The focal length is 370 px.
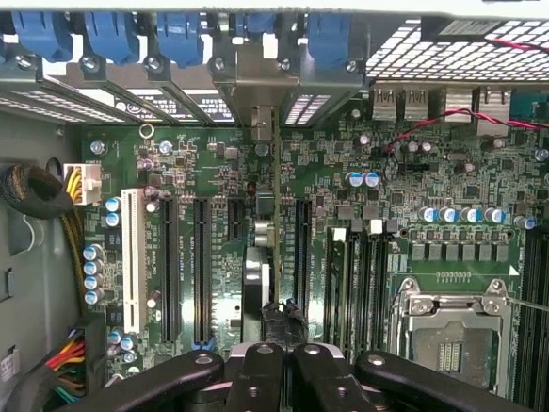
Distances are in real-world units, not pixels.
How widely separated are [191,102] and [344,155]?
0.346 feet

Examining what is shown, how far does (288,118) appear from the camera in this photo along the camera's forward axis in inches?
7.45

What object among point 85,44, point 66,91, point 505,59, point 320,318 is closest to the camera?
point 85,44

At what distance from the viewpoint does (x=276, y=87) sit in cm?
11.8

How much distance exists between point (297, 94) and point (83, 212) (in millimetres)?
163

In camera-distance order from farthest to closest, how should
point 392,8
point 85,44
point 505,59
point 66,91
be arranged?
point 505,59 > point 66,91 > point 85,44 > point 392,8

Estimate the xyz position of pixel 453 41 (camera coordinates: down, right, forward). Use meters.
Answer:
(-0.044, 0.048, 0.100)

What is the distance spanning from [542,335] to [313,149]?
188 mm

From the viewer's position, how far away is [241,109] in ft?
0.53

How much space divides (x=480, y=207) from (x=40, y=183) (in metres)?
0.25

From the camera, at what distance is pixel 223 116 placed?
197 mm

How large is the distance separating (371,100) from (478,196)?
9.1 centimetres

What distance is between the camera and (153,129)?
0.22 m

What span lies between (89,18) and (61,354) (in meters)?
0.17

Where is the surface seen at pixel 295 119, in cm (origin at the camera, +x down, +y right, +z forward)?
(-4.5, 1.1, 19.3)

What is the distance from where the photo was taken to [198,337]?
9.07 inches

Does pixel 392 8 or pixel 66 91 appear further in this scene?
pixel 66 91

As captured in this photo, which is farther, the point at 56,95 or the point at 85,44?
the point at 56,95

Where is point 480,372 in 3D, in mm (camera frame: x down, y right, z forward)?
(107, 132, 239)

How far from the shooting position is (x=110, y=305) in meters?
0.23

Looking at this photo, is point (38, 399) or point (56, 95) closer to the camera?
point (56, 95)

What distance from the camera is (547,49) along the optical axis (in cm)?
11.7

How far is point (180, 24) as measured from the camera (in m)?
0.10
